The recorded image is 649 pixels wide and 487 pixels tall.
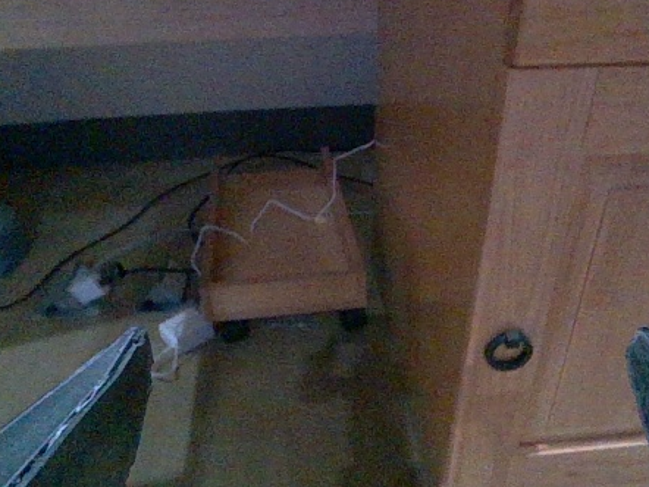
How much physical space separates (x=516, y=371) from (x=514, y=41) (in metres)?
0.294

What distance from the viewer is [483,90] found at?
15.68 inches

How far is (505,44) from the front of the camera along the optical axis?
13.86 inches

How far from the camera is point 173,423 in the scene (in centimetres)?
83.5

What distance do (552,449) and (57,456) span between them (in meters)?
0.589

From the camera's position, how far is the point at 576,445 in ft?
1.888

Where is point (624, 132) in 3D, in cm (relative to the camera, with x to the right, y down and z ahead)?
(19.9, -7.4, 37.9)

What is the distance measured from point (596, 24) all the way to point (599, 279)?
205 millimetres

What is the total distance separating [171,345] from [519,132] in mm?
736

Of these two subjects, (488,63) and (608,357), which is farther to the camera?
(608,357)

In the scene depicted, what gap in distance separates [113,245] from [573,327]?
1077 mm

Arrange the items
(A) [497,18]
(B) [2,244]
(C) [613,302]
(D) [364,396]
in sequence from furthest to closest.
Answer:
(B) [2,244]
(D) [364,396]
(C) [613,302]
(A) [497,18]

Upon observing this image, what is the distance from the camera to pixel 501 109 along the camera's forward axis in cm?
36.9

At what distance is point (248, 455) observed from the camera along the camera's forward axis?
2.523 ft

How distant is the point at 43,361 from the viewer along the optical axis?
1.026 meters

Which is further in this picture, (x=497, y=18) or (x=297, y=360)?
(x=297, y=360)

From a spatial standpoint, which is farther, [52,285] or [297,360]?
[52,285]

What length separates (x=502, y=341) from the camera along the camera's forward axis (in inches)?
19.30

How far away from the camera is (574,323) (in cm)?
48.0

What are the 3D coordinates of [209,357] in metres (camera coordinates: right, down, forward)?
(-0.185, 0.183, 0.954)

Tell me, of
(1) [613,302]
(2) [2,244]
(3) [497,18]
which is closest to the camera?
(3) [497,18]

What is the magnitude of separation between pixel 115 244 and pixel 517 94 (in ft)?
3.724

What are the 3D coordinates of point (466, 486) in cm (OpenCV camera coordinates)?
(14.3, 24.5, 59.4)
